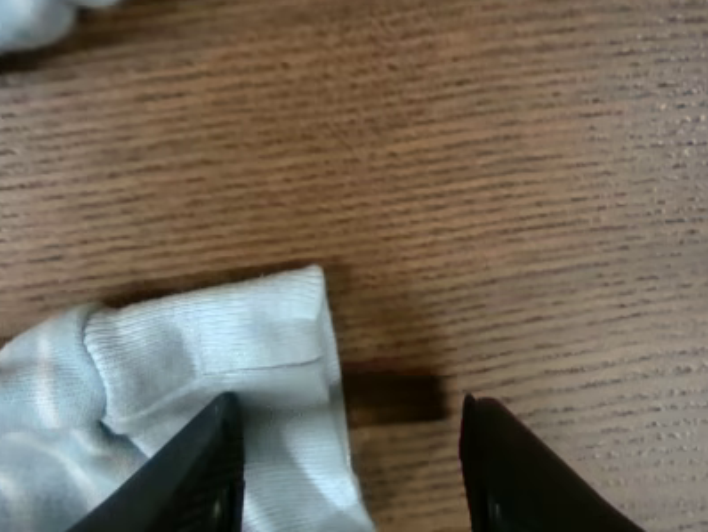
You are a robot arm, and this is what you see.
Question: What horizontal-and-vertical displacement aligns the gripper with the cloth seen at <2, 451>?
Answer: 2.2 inches left, then 0.0 inches down.

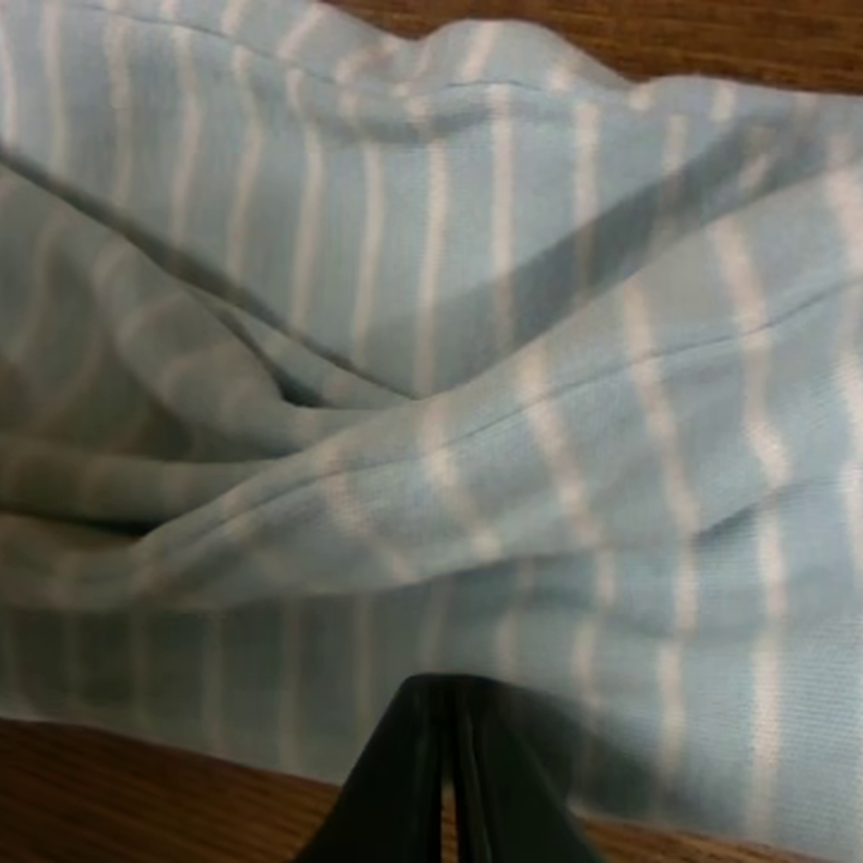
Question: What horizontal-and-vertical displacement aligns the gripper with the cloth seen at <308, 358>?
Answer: 0.8 inches left, then 1.5 inches up.

